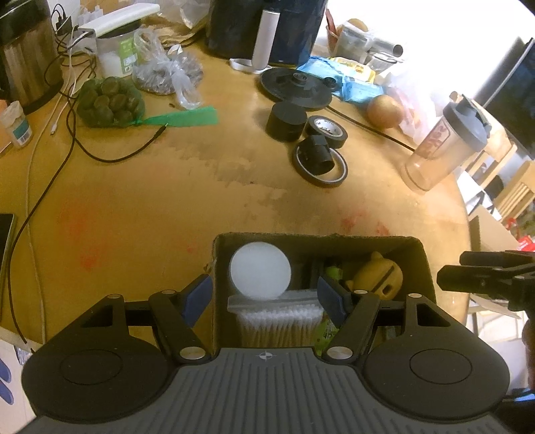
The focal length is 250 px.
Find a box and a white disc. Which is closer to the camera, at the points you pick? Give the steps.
Box: pixel (321, 241), depth ≈ 22.1 cm
White disc: pixel (261, 270), depth ≈ 19.3 cm
Comparison: 19.3 < 22.1
Closer to the camera: white disc
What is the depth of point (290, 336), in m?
0.185
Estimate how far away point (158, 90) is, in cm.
34.2
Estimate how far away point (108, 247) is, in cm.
23.0
